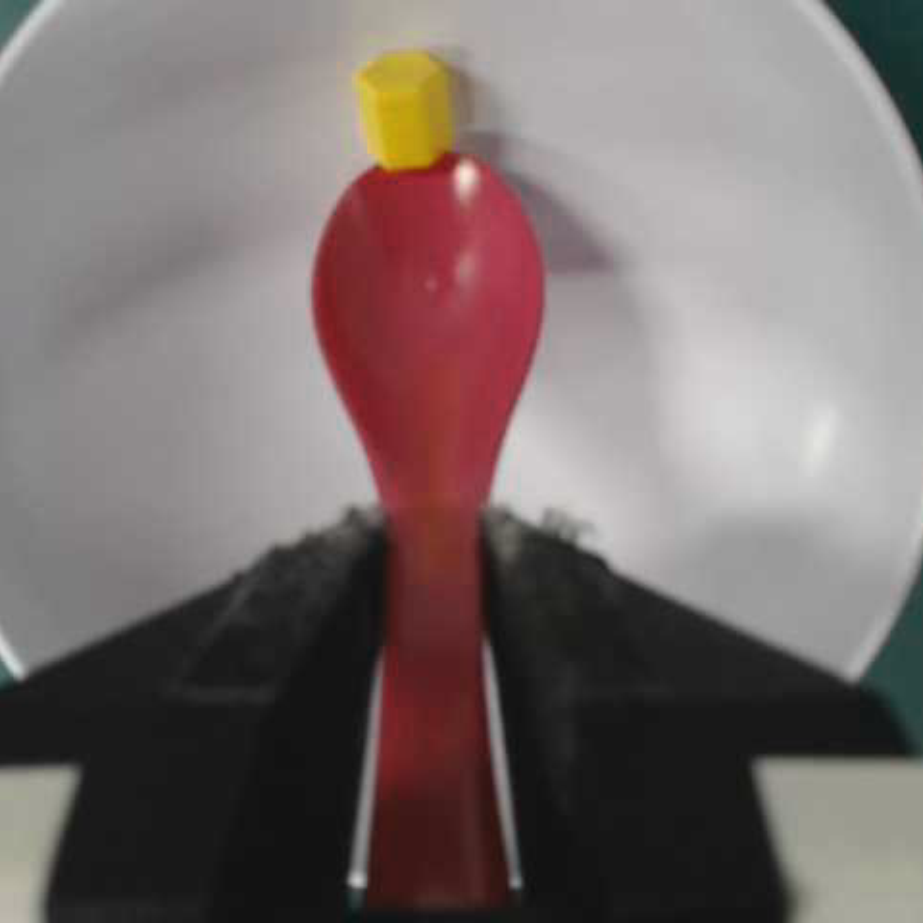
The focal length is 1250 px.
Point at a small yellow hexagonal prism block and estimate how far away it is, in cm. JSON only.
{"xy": [404, 110], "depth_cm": 18.9}
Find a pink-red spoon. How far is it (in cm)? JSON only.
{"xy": [427, 366], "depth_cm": 17.6}
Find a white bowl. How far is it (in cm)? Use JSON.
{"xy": [750, 385], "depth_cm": 21.0}
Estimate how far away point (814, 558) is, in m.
0.19
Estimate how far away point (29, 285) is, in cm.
19.6
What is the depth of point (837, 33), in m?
0.16
